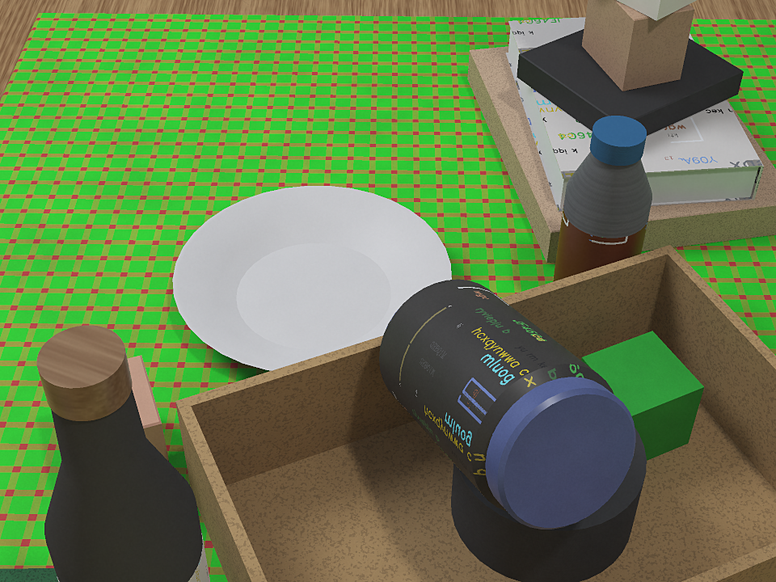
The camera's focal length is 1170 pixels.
- the block located at (651, 390) distance to camera: 0.637 metres.
- the jar located at (508, 404) distance to camera: 0.504 metres.
- the box located at (636, 43) distance to camera: 0.774 metres.
- the bottle located at (605, 200) distance to camera: 0.665 metres.
- the spot at (729, 290) distance to camera: 0.770 metres.
- the spot at (304, 115) distance to camera: 0.912 metres.
- range the spot at (621, 28) to the bottle located at (605, 200): 0.172 metres.
- viewer distance to the spot at (167, 422): 0.685 metres.
